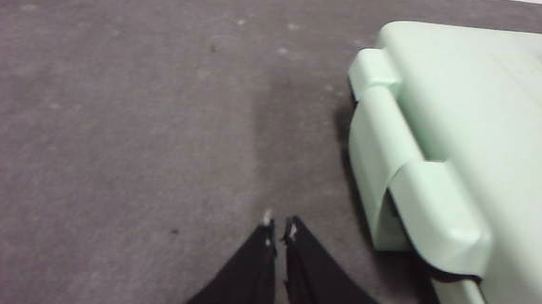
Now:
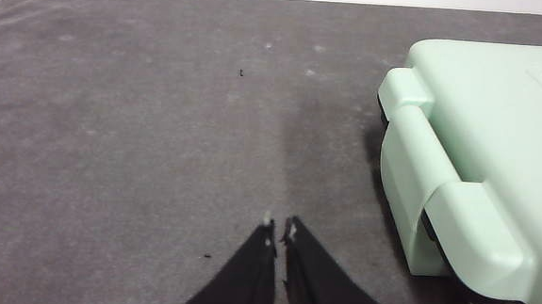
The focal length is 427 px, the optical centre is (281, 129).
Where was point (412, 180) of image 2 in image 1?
[378, 158]
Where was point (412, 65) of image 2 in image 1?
[382, 46]
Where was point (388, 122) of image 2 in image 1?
[357, 102]
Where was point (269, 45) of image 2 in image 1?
[241, 21]
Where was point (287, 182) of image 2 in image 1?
[257, 159]
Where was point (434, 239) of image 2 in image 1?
[396, 216]
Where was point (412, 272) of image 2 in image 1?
[376, 247]
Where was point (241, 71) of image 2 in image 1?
[213, 47]
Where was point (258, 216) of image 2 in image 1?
[228, 194]
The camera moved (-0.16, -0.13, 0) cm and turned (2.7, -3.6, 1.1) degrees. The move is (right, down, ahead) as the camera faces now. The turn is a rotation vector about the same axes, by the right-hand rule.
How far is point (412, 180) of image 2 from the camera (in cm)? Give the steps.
In image 1: (378, 158)
Lens distortion: small
Without the rotation = (378, 158) rotated by (-2.7, 3.6, -1.1) degrees = (408, 177)
Disparity in x = 408 - 412 = -4 px, too small to triangulate
Depth ≈ 23.3 cm
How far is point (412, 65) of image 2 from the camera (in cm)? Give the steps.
In image 1: (382, 46)
Lens distortion: small
Without the rotation = (382, 46) rotated by (-2.7, 3.6, -1.1) degrees = (408, 63)
Disparity in x = 408 - 412 = -4 px, too small to triangulate
Depth ≈ 31.1 cm
